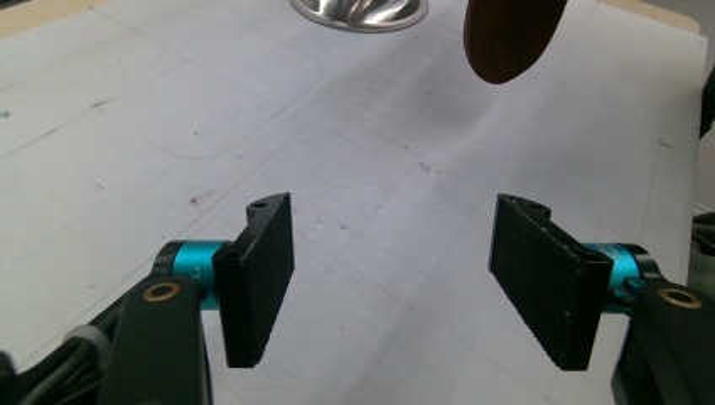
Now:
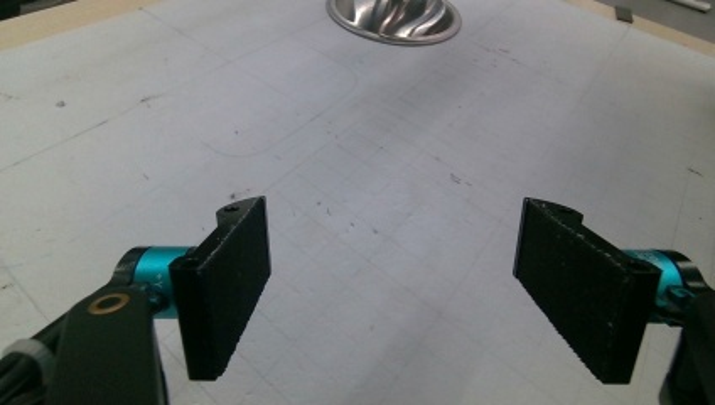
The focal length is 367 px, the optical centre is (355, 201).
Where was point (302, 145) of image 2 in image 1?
[266, 143]
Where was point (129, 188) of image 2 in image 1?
[82, 199]
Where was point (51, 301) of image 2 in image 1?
out of view
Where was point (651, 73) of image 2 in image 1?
[621, 47]
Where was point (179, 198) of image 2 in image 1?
[136, 206]
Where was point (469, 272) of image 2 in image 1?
[441, 263]
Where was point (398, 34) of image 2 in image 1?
[365, 21]
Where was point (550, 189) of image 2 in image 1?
[522, 172]
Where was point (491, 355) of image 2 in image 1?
[465, 346]
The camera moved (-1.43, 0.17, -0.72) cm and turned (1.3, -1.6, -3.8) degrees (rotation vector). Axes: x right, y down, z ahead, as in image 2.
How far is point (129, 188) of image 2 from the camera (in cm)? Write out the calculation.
In image 1: (82, 199)
Lens distortion: small
Corrected for the turn = (82, 199) rotated by (-1.3, 1.6, 3.8) degrees = (98, 190)
Disparity in x = 98 - 129 = -31 px
Pixels from centre = 98 - 355 = -257 px
Depth = (focal length * move right - pixels from centre * move ahead) / disparity = (367 * (-1.43) - (-257) * (-0.72)) / (-31) = (-524.81 - 185.04) / (-31) = -709.85 / (-31) = 22.9 cm
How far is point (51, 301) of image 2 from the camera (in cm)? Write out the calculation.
In image 1: out of view, so can't triangulate
Depth: about 17.5 cm
